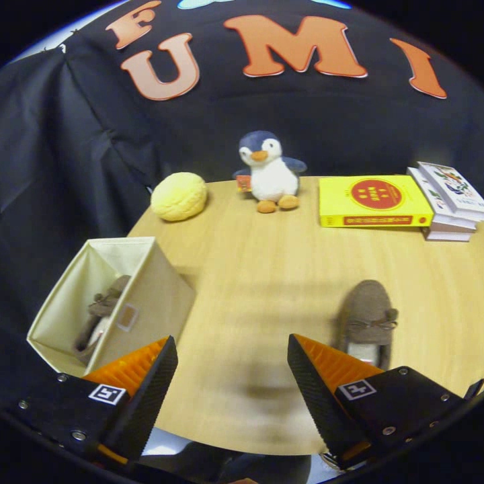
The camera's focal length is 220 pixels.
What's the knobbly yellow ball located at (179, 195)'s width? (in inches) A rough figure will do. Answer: Around 6 in, I'd say.
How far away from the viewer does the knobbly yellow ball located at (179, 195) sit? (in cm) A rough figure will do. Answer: Close to 54 cm.
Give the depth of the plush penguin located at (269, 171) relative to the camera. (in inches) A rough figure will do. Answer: I'd say 19 in.
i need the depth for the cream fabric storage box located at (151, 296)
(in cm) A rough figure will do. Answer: That's 30 cm.
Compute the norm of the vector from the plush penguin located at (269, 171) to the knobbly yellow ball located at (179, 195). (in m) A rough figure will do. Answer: Around 0.24 m.
